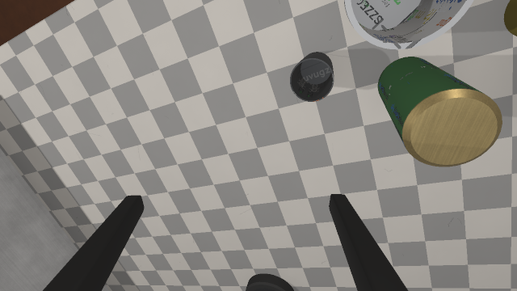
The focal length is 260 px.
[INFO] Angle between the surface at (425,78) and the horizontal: 90°
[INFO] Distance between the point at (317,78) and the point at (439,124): 15.5 centimetres
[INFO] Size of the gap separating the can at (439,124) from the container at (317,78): 4.6 centimetres
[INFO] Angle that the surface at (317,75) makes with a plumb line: 90°
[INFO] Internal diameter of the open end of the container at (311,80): 3.8 centimetres
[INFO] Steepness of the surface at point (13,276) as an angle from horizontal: 90°
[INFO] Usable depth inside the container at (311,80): 5.6 centimetres
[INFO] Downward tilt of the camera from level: 59°
